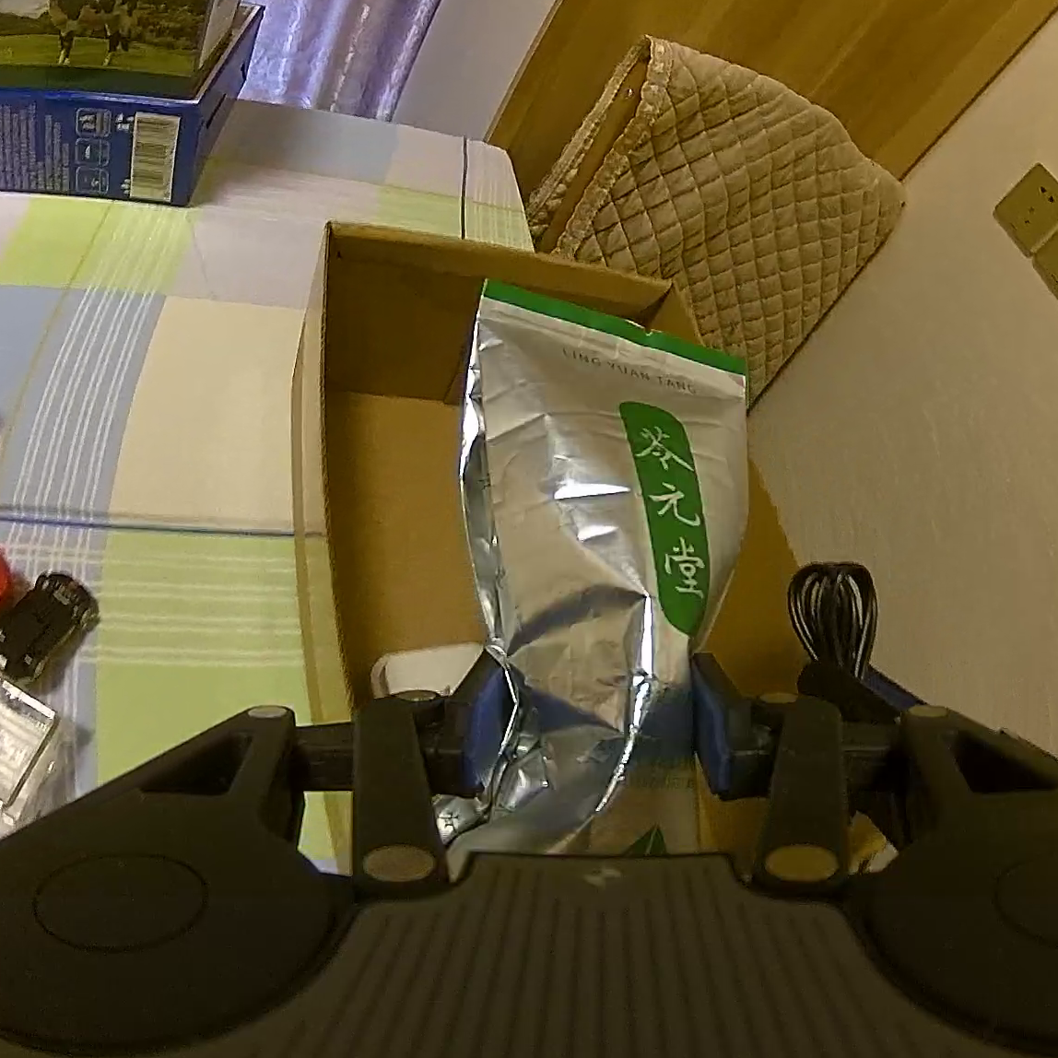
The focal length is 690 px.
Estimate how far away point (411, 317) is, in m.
0.358
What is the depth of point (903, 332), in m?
0.758
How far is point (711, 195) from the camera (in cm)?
66.3
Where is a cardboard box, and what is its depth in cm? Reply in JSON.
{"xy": [125, 5], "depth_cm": 25.9}
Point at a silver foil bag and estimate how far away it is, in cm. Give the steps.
Position in the image: (602, 433)
Endpoints: (475, 572), (724, 588)
Apparent size = sqrt((724 - 475)^2 + (588 - 572)^2) = 250 px
Physical size: about 5.0 cm
Distance = focal length * physical size / apparent size = 690 * 5.0 / 250 = 13.8 cm
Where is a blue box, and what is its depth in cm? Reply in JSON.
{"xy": [105, 146], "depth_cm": 33.4}
